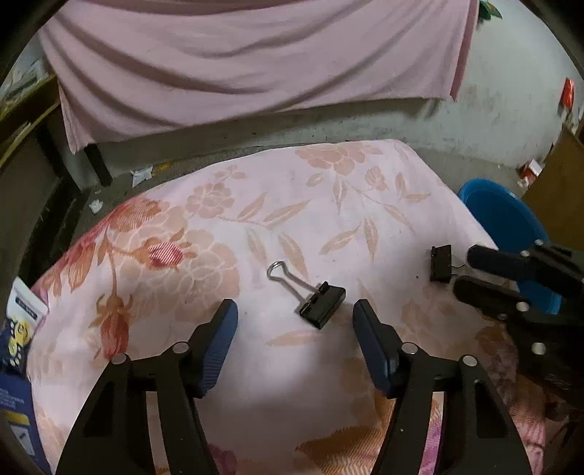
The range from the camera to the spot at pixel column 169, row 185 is 0.152 meters.
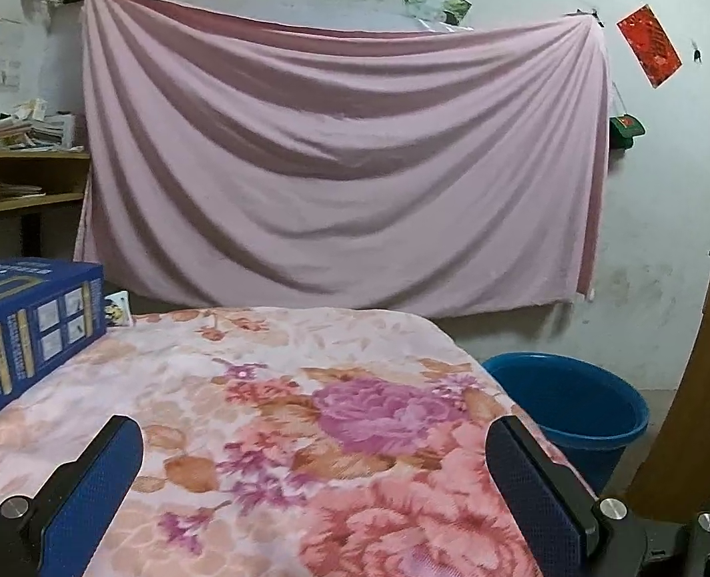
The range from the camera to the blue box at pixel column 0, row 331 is 0.197 meters.
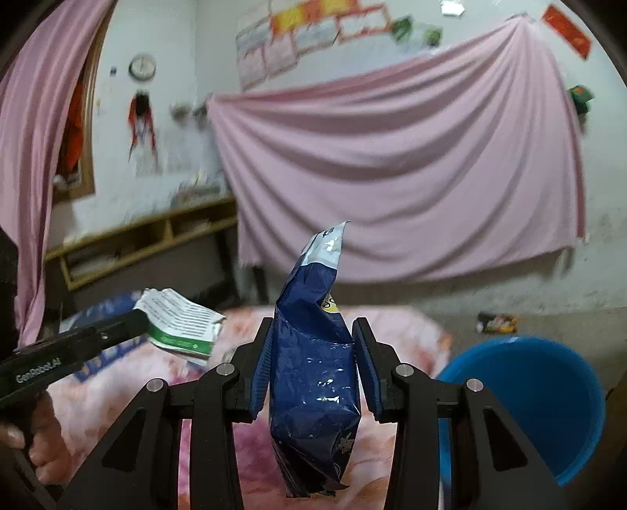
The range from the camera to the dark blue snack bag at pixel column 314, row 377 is 0.088 meters.
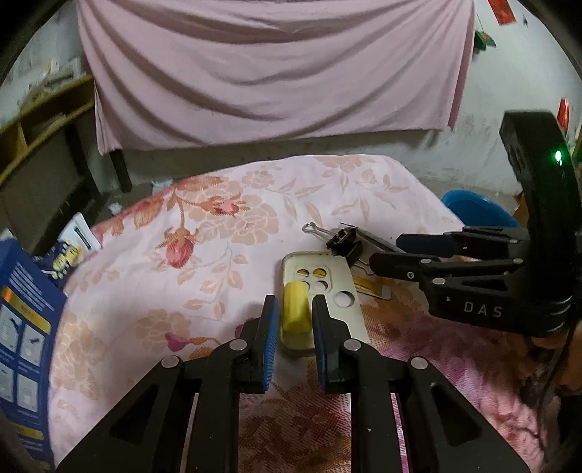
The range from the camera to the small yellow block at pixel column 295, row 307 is 0.116 meters.
